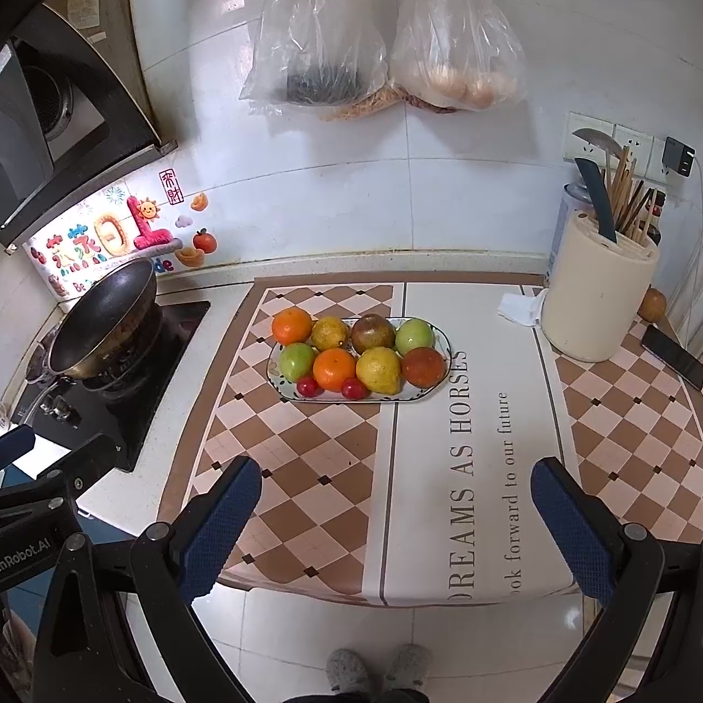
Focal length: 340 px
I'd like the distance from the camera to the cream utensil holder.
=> It's roughly 38 cm from the lens.
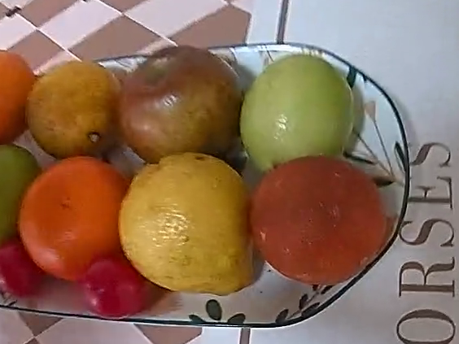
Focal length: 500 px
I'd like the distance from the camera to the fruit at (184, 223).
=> It's roughly 20 cm from the lens.
